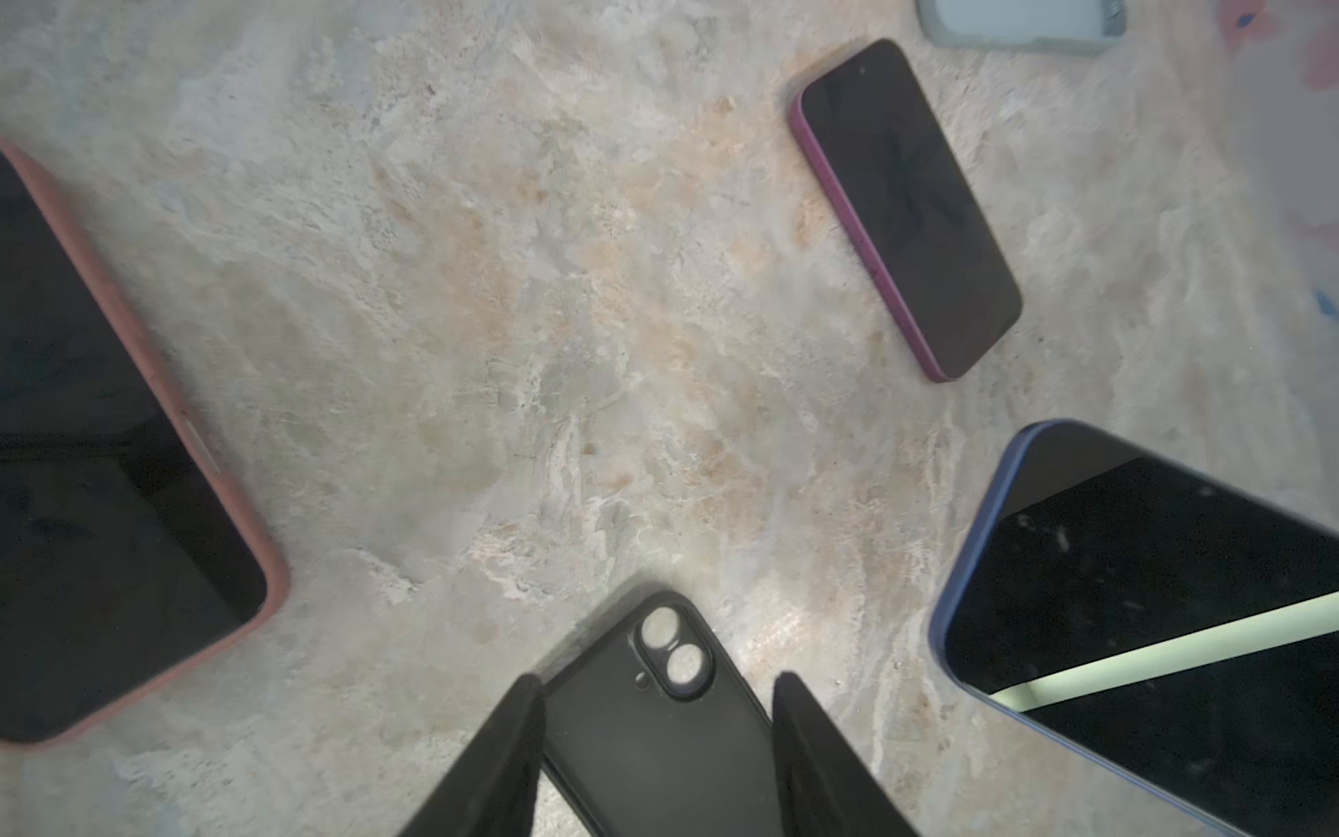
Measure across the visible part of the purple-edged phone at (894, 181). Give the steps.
Physical size ≈ 14.5 cm
Edge pixels: (835, 68), (985, 351)
Apparent size = sqrt((985 - 835)^2 + (351 - 68)^2) = 320 px
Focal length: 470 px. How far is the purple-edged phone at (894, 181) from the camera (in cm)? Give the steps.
Depth = focal length * physical size / apparent size = 470 * 14.5 / 320 = 21.3 cm
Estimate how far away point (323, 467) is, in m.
0.157
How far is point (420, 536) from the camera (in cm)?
16.3
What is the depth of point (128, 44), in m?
0.148
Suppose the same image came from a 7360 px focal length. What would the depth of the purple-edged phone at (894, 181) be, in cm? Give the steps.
Depth = focal length * physical size / apparent size = 7360 * 14.5 / 320 = 333.5 cm
